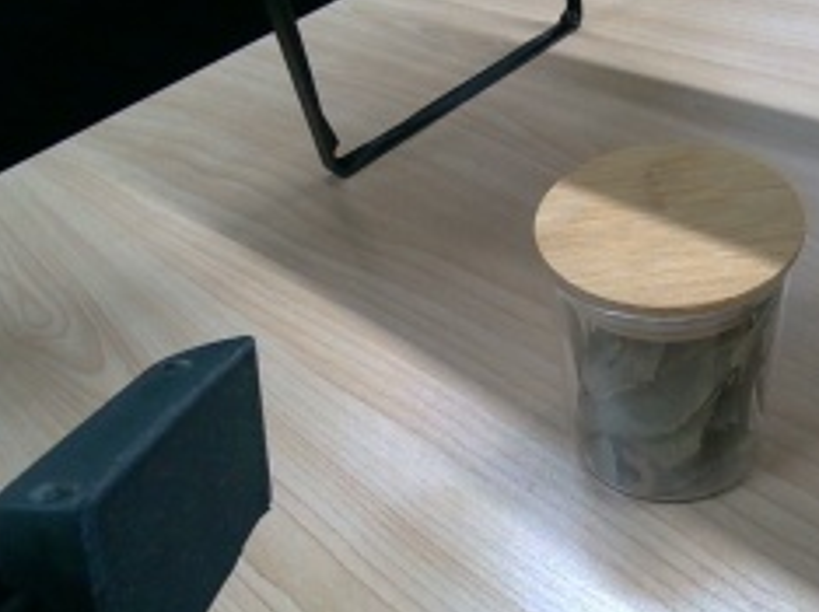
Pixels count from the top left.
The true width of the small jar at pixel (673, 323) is 6 cm.
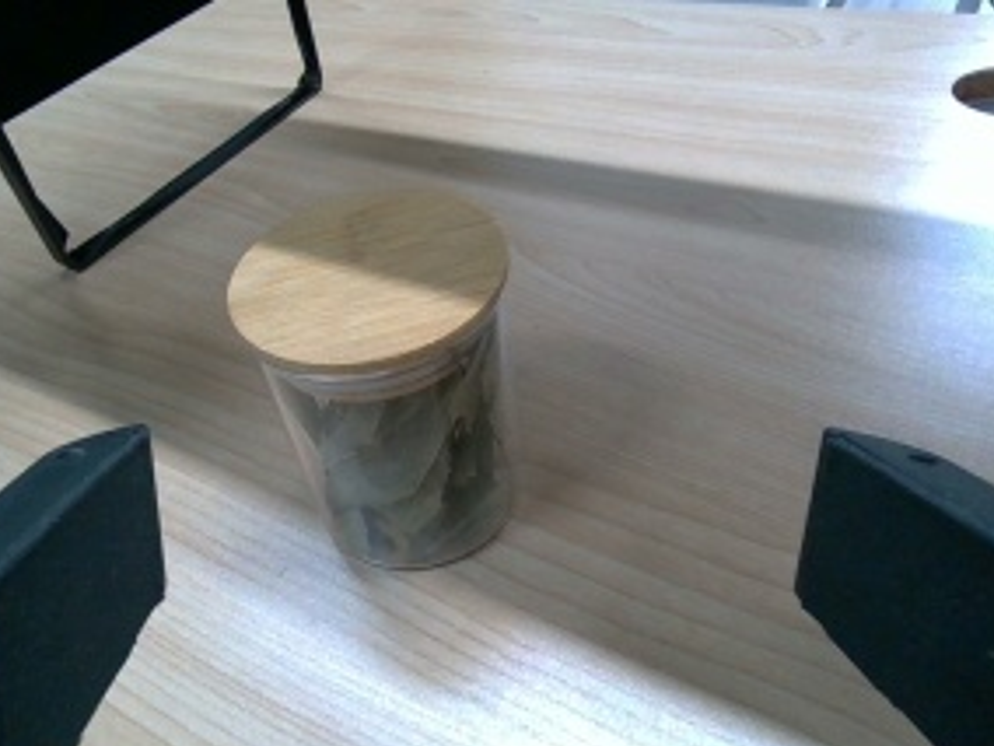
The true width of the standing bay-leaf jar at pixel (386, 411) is 6 cm.
